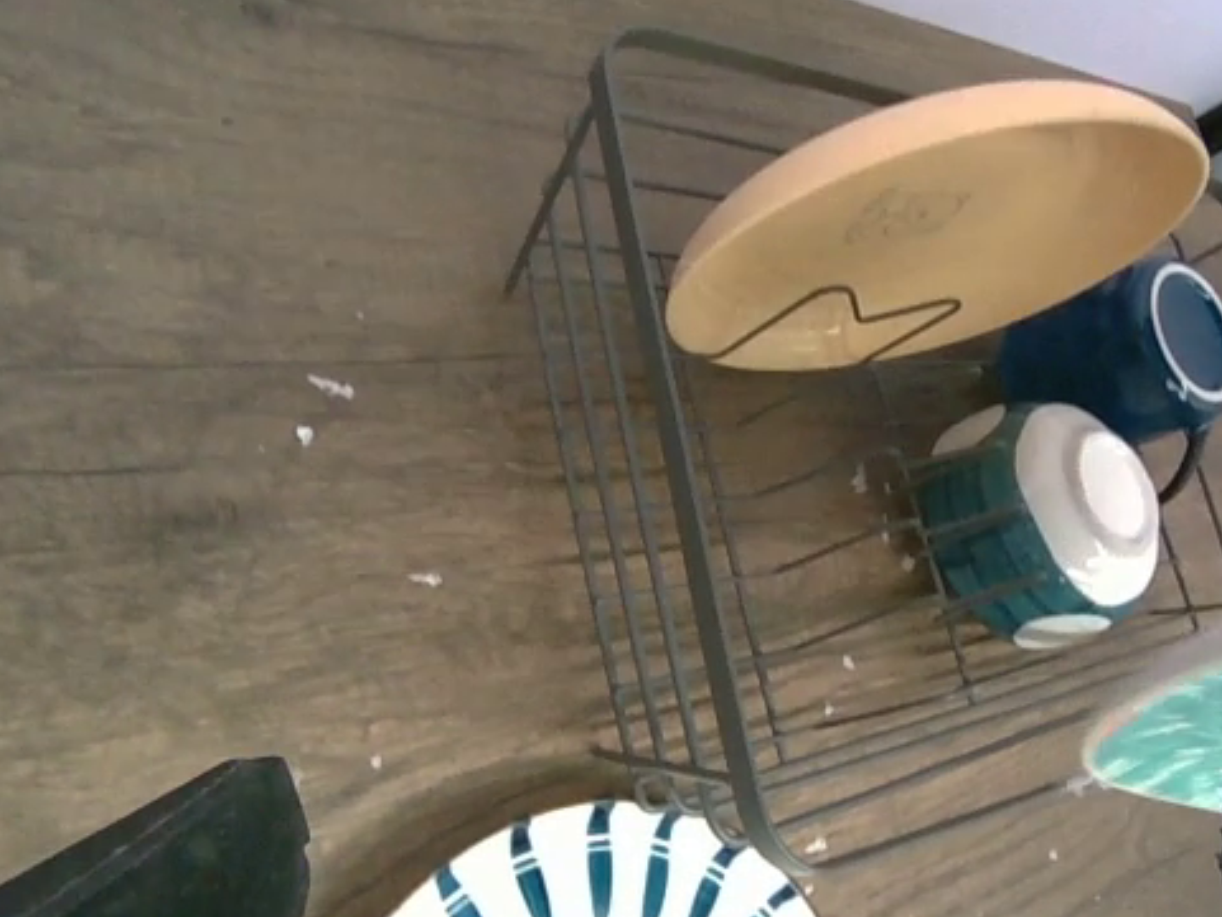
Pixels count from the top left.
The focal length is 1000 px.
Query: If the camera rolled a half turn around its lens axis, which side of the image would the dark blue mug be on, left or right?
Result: Left
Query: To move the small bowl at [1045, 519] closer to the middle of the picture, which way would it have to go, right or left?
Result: Left
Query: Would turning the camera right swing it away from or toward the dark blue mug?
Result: Toward
